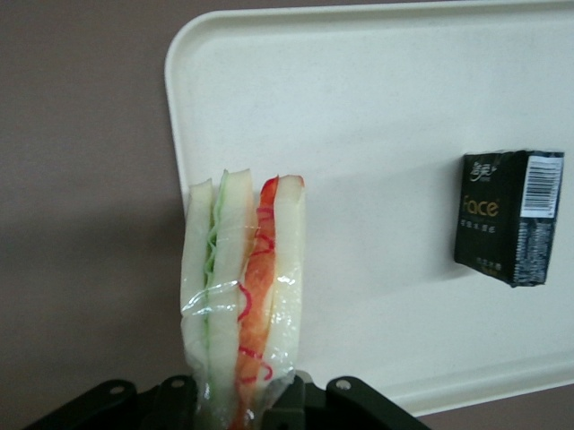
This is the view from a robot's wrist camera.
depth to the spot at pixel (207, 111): 21 centimetres
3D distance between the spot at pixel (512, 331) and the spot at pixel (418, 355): 7 centimetres
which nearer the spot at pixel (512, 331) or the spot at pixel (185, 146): the spot at pixel (185, 146)
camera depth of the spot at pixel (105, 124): 20 centimetres
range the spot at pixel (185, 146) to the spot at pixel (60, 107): 7 centimetres
